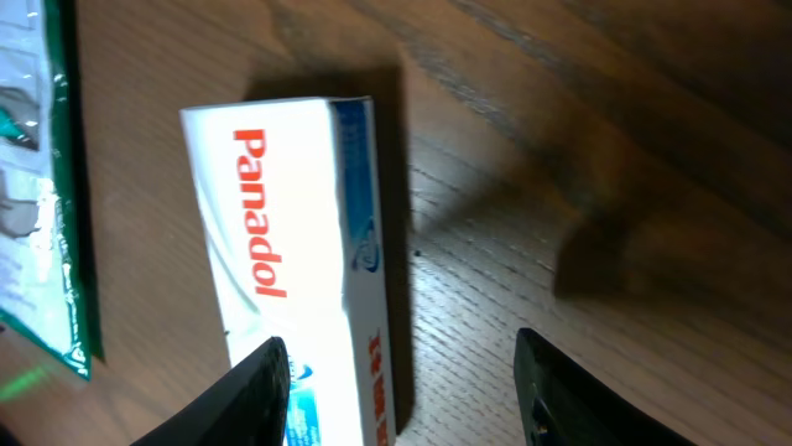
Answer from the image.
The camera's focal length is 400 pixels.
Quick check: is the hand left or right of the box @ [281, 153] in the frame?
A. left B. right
B
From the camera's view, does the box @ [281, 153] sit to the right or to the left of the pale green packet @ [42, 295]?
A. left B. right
B
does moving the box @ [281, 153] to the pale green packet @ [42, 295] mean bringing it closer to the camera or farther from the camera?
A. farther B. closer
A
